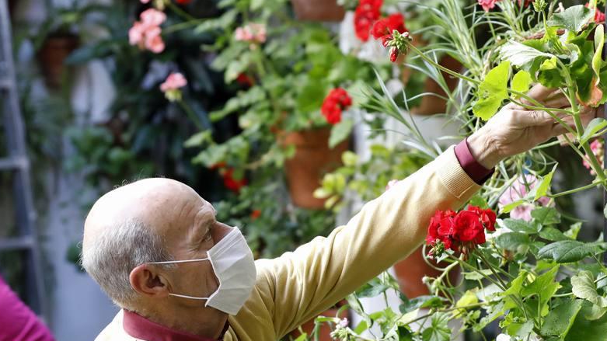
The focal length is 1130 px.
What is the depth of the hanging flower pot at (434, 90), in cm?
277.3
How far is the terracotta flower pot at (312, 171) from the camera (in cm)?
331.6
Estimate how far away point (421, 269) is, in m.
2.725
